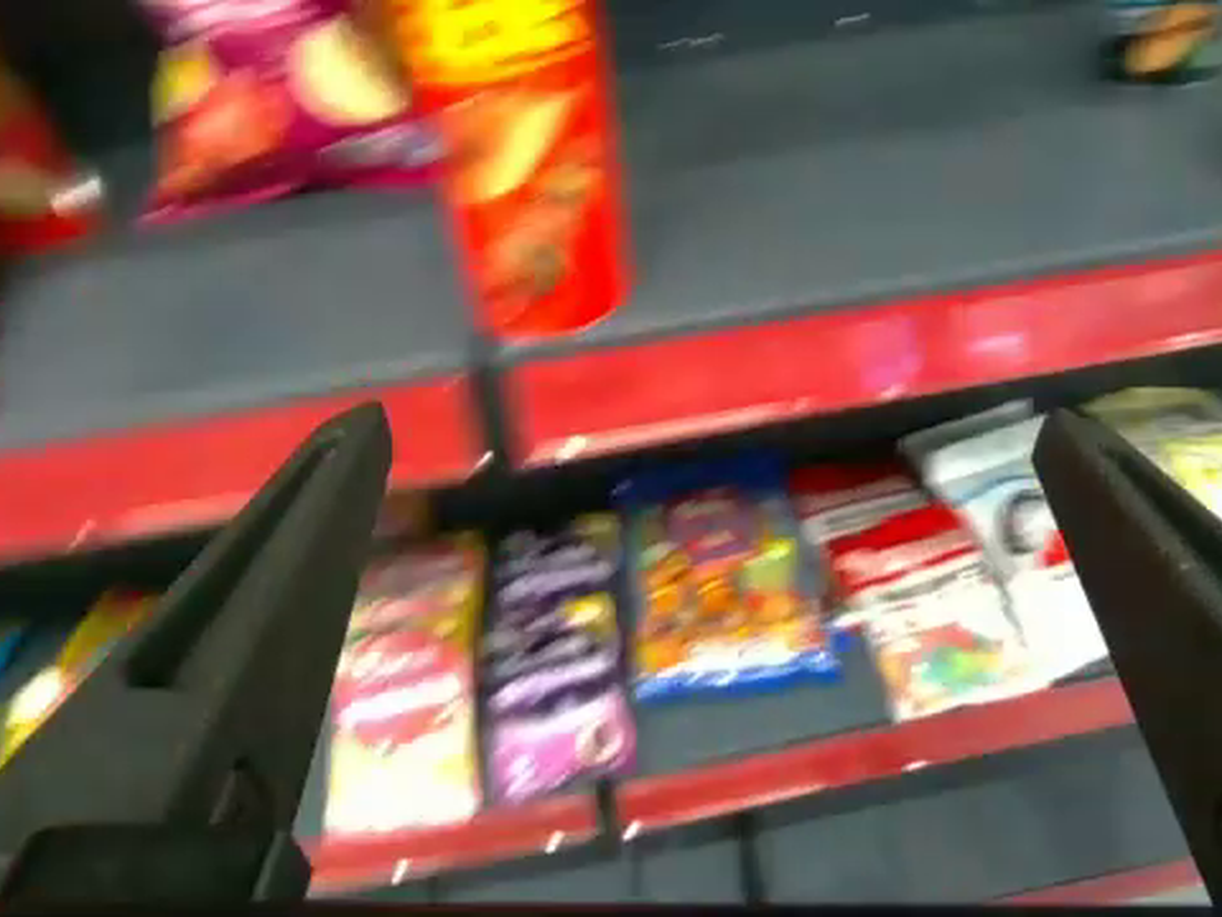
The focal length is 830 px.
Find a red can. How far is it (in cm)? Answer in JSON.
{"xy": [507, 62], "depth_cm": 26.9}
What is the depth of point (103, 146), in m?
0.521
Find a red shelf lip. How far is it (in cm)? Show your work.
Position in the image: (703, 383)
Edge pixels: (987, 288), (1003, 381)
Size in the image = √((1003 − 987)² + (381 − 288)²) = 94 px
Physical size ≈ 4.1 cm
Depth = focal length × physical size ÷ size in the image = 830 × 4.1 ÷ 94 = 36.2 cm
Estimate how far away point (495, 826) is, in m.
0.627
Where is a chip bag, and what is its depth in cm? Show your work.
Position in the image: (726, 582)
Edge pixels: (631, 589), (807, 564)
Size in the image = √((807 − 631)² + (589 − 564)²) = 178 px
Physical size ≈ 15.5 cm
Depth = focal length × physical size ÷ size in the image = 830 × 15.5 ÷ 178 = 72.3 cm
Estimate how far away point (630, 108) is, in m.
0.509
